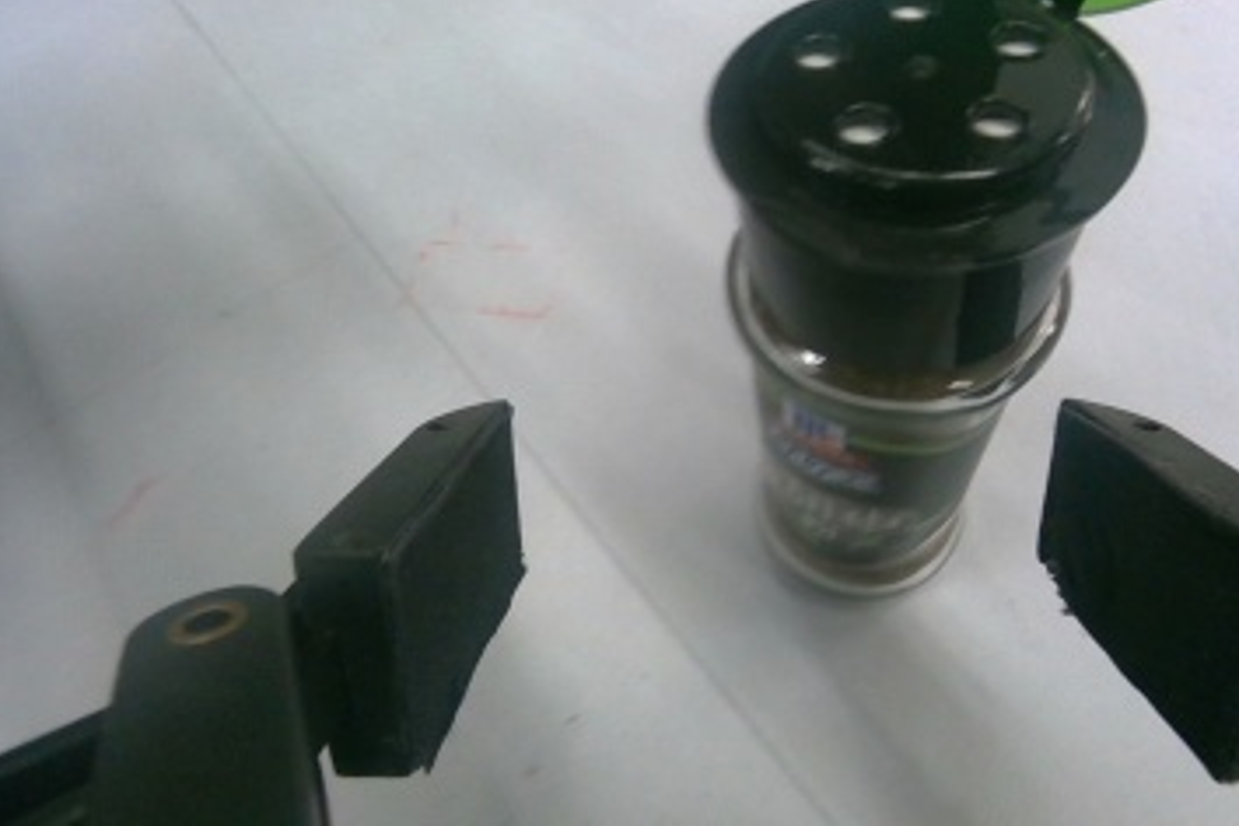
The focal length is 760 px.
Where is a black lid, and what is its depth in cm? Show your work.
Location: (929, 117)
Edge pixels: (729, 178), (1125, 178)
Size in pixels = 1125 - 729 = 396 px
Physical size ≈ 3.6 cm
Distance = focal length · physical size / size in pixels = 760 · 3.6 / 396 = 6.9 cm
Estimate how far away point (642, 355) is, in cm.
18.8
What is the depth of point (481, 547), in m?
0.083
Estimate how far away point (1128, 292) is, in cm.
18.2
